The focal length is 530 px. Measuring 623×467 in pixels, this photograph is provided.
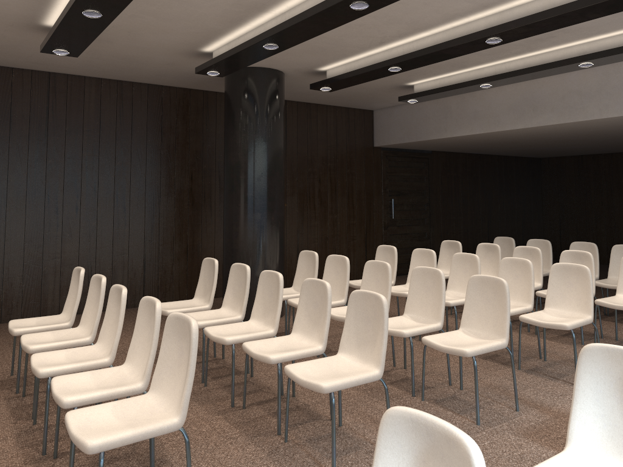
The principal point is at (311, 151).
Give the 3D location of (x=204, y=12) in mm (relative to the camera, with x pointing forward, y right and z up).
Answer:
(4772, -956, 1242)

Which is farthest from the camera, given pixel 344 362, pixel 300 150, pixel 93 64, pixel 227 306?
pixel 300 150

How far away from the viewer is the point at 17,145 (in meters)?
6.68

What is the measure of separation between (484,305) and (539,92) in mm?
4222

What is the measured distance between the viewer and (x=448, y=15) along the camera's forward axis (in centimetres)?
488

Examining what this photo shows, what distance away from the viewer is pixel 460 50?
5.21 metres

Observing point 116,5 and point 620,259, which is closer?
point 116,5

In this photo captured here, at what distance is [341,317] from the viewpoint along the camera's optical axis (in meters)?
4.64

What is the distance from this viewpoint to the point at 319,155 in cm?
933

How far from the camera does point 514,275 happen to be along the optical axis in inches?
207

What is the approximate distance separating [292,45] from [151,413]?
3.37 m

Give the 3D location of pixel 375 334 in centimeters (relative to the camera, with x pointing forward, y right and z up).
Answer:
(330, 40, -113)

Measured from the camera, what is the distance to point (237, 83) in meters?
6.78

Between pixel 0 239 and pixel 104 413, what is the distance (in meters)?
4.82

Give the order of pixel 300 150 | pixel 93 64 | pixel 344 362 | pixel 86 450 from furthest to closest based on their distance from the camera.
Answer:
pixel 300 150 → pixel 93 64 → pixel 344 362 → pixel 86 450

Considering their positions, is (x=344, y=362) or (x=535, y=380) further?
(x=535, y=380)

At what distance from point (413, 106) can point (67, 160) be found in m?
5.55

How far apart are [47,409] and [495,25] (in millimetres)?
4400

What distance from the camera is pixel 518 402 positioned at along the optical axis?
12.2 ft

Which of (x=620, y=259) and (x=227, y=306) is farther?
(x=620, y=259)

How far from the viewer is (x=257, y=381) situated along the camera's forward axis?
4.36m

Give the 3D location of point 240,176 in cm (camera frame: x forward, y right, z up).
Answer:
(664, -88, -32)

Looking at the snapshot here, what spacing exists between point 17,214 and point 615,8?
6763 mm
